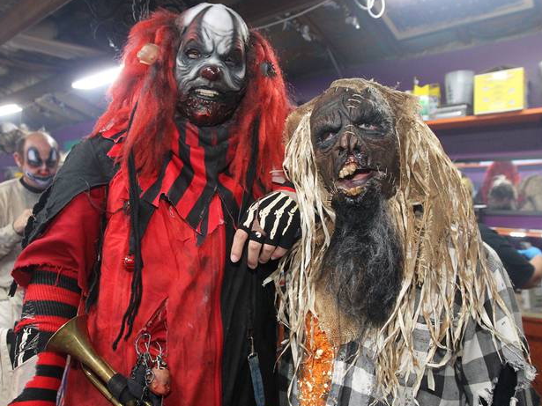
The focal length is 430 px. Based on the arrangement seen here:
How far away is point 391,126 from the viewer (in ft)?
3.78

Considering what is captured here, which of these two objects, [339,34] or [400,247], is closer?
[400,247]

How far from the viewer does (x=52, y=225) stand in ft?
3.32

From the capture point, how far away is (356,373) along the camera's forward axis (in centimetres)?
109

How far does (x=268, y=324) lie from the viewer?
4.03 ft

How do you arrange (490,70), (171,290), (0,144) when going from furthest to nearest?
1. (0,144)
2. (490,70)
3. (171,290)

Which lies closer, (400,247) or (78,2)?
(400,247)

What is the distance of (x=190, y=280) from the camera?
1058mm

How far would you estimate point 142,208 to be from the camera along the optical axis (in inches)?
43.0

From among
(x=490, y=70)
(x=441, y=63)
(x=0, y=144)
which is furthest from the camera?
(x=0, y=144)

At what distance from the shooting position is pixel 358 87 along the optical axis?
118cm

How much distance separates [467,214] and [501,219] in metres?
2.62

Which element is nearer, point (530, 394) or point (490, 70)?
point (530, 394)

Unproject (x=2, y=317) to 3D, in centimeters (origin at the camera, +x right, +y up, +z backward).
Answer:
(-149, -64, -231)

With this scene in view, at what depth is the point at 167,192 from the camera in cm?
111

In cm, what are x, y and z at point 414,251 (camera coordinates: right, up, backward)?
(37, -12, -111)

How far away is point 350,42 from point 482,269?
320 cm

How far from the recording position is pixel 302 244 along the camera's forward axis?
3.87 feet

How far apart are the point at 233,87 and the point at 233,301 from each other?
0.60 meters

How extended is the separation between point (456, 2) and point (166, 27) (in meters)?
2.68

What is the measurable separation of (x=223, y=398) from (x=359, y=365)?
353 mm

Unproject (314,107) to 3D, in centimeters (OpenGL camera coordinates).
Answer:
(12, 27, -124)

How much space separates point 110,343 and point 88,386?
12 cm
